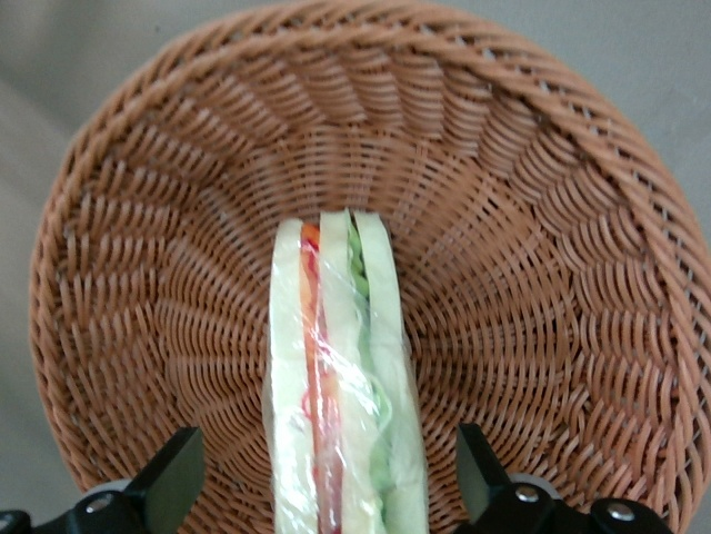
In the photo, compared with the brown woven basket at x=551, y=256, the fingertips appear lower.
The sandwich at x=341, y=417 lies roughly 0.9in from the fingertips.
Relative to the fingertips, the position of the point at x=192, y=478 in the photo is lower.
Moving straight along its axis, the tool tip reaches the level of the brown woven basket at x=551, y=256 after 1.8in.
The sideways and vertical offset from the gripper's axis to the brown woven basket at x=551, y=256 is 4.0in right and 2.1in up.
